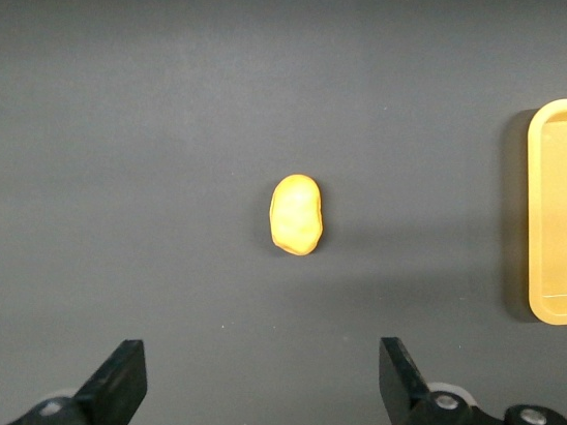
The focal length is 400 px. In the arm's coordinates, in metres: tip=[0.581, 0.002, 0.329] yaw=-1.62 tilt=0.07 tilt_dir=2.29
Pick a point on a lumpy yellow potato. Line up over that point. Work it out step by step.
Lumpy yellow potato: at (296, 216)
Spot straight below the gripper: (291, 235)
Gap right in the image ≈ 0.006 m
Gap up in the image ≈ 0.020 m
Image right, in the arm's axes = (cos(yaw), sin(yaw)) = (cos(-1.62), sin(-1.62)) = (-0.049, -0.999)
Image up, in the arm's axes = (-sin(yaw), cos(yaw)) = (0.999, -0.049)
Move = gap right × image right + gap up × image up = 0.006 × (-0.049, -0.999) + 0.020 × (0.999, -0.049) = (0.020, -0.007) m
Goal = tip + move = (0.581, 0.002) + (0.020, -0.007) = (0.601, -0.005) m
Length of the move = √(0.020² + (-0.007)²) = 0.021 m
Lined up to begin with (within 0.02 m)? 0.021 ≥ 0.02, so no
